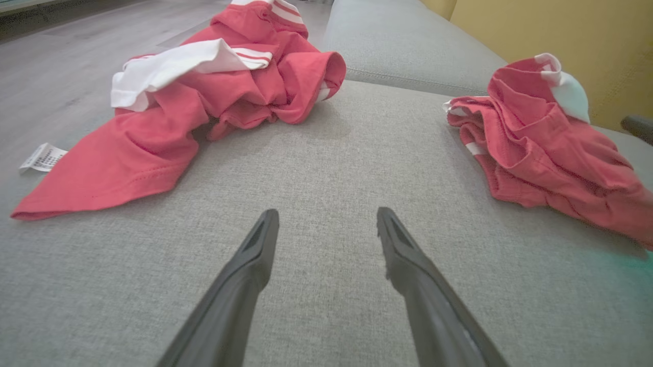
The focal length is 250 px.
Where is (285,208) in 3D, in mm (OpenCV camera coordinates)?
(-29, 10, 179)

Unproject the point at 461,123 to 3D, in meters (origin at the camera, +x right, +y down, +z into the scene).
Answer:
(0.143, -0.075, 0.260)

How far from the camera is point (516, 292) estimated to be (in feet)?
0.51

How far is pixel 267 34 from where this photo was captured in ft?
0.75

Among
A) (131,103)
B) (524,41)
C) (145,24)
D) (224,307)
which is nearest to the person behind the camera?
(224,307)

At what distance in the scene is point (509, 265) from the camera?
0.544ft

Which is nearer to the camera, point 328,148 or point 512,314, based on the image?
point 512,314

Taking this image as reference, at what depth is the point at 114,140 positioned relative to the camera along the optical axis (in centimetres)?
16.6

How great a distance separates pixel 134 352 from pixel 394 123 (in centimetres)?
28.1

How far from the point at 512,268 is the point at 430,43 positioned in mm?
656

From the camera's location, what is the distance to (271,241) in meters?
0.09

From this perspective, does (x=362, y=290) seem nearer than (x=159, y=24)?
Yes

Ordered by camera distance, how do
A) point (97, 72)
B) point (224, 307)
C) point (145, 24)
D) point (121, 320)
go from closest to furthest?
point (224, 307)
point (121, 320)
point (97, 72)
point (145, 24)

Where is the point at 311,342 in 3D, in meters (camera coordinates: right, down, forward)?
(-0.008, 0.077, 0.128)

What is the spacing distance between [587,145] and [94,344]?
1.070 ft

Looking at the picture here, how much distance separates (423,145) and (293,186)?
14.2 centimetres

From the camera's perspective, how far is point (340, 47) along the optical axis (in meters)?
0.59

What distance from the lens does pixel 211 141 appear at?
22.0cm

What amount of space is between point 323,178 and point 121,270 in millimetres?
143

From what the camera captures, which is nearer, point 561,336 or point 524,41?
point 561,336

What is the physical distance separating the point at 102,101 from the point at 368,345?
1.27 m

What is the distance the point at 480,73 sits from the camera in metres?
0.56

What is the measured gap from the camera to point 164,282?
0.14m
